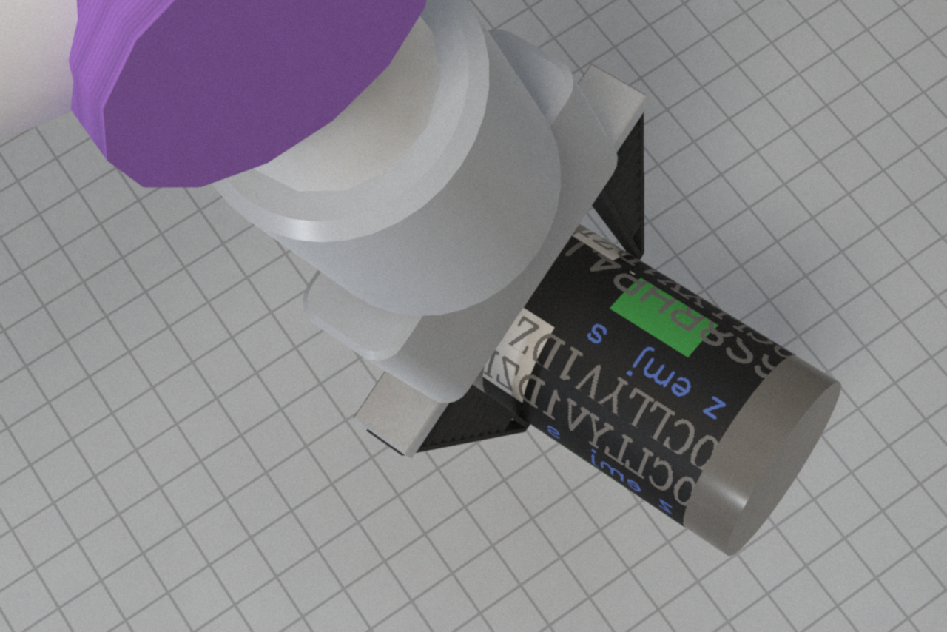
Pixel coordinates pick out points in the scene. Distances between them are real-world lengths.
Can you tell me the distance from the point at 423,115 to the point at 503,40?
0.081 meters

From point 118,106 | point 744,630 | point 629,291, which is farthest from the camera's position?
point 744,630

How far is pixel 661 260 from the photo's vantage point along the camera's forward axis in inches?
28.26

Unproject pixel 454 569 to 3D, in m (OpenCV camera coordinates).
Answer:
(-0.008, 0.102, 0.671)

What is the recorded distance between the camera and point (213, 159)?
240 mm

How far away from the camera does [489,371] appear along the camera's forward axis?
19.61 inches

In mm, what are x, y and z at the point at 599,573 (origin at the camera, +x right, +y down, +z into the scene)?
(51, 104, 669)

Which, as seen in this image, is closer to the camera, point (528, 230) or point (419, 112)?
point (419, 112)

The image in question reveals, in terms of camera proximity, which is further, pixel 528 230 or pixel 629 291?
pixel 629 291

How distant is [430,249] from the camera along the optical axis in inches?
12.36

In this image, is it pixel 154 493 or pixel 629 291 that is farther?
pixel 154 493

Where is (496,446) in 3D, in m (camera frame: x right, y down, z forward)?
(0.010, 0.054, 0.689)

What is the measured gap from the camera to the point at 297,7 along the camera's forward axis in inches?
8.72

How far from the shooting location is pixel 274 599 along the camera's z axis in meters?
0.669

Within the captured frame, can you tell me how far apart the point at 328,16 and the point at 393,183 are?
69 millimetres

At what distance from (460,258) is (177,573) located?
38.5 centimetres

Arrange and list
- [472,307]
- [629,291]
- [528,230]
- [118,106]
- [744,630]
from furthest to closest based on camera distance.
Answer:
1. [744,630]
2. [629,291]
3. [472,307]
4. [528,230]
5. [118,106]

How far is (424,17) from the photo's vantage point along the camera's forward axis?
300mm

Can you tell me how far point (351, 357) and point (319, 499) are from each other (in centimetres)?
6.3

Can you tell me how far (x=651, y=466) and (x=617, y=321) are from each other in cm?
4.3

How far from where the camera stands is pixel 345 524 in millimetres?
679

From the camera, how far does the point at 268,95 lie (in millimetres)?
235

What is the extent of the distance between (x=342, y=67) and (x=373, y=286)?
0.095 m
